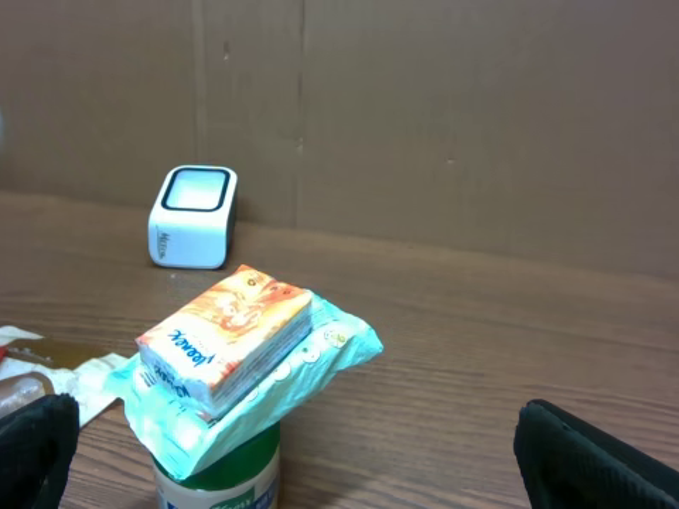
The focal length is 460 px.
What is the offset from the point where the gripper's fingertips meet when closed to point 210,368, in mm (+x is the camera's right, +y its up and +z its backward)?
(-47, -14, -98)

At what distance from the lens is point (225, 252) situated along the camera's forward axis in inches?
20.35

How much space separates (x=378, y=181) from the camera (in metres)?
0.613

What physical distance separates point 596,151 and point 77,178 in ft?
2.394

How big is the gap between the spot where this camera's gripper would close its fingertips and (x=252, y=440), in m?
0.137

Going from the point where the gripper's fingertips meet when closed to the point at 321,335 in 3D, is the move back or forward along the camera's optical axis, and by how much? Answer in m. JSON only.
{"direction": "forward", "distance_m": 0.139}

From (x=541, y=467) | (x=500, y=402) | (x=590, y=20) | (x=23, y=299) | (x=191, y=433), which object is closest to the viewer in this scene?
(x=541, y=467)

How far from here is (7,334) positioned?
38.1cm

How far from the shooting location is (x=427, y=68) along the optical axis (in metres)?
0.546

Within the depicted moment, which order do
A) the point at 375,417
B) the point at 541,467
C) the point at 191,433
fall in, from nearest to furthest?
1. the point at 541,467
2. the point at 191,433
3. the point at 375,417

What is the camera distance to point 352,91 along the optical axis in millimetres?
571

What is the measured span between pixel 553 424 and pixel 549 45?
1.764 feet

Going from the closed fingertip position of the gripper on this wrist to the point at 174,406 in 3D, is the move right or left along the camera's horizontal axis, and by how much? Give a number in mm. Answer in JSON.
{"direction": "left", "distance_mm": 65}

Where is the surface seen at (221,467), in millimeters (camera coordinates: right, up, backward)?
(-55, -98, -207)

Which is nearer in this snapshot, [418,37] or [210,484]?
[210,484]

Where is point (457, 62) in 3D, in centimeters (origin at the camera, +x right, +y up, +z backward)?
(13.4, 22.0, -53.8)

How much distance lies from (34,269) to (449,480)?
478 mm

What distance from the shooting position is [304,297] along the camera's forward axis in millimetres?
229

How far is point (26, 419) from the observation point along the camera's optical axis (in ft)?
0.246

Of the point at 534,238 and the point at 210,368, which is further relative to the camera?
the point at 534,238

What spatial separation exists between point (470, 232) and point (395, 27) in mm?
271

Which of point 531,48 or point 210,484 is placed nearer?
point 210,484

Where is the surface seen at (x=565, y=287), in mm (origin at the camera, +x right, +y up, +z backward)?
(260, -39, -556)

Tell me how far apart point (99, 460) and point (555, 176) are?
0.554 meters

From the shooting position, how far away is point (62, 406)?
8.6cm

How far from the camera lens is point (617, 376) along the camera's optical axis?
41.4 centimetres

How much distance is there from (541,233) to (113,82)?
0.614 m
